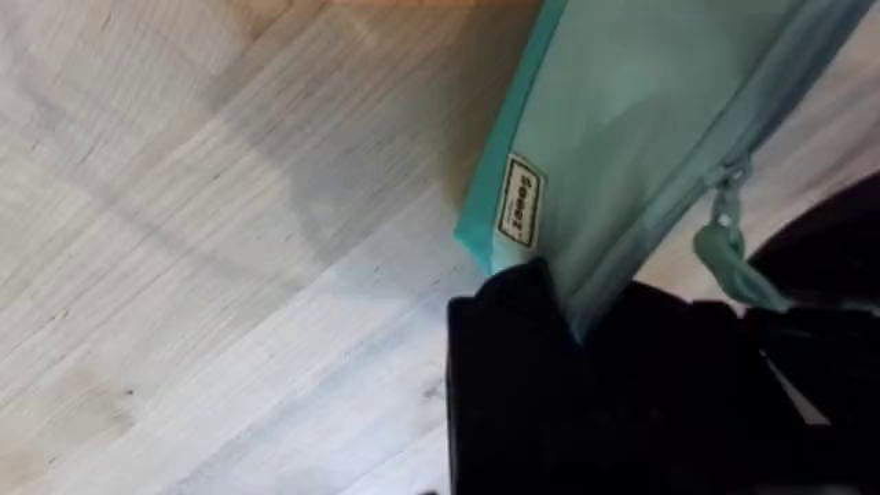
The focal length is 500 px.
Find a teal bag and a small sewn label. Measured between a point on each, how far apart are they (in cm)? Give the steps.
Teal bag: at (657, 83), depth ≈ 14.9 cm
Small sewn label: at (520, 200), depth ≈ 18.9 cm
Difference across the image ≈ 4.6 cm
Depth difference = 18.9 - 14.9 = 4.0 cm
Total distance = √(difference across the image² + depth difference²) = √(4.6² + 4.0²) = 6.1 cm
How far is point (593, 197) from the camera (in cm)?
16.5
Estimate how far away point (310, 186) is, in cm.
22.6
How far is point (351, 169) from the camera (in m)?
0.226
